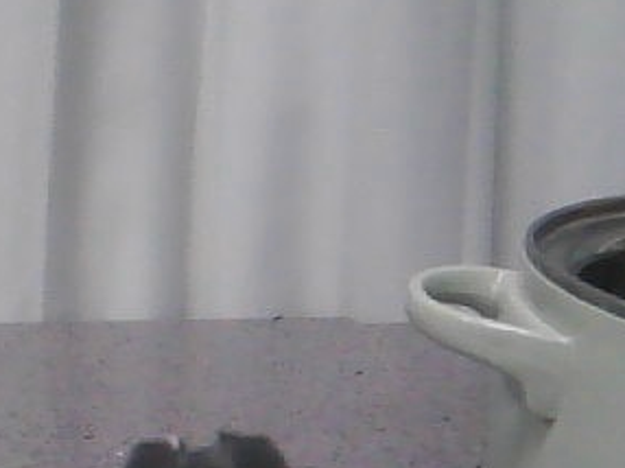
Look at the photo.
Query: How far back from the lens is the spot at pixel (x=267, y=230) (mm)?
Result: 707mm
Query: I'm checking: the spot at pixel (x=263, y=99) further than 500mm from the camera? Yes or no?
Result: yes
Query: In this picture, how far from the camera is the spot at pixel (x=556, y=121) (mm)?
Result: 722mm
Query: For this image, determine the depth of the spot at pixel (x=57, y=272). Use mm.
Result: 687mm
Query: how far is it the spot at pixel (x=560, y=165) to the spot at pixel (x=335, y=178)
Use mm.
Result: 147mm
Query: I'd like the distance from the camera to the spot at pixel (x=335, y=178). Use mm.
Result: 706mm
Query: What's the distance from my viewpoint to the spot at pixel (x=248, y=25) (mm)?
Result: 679mm
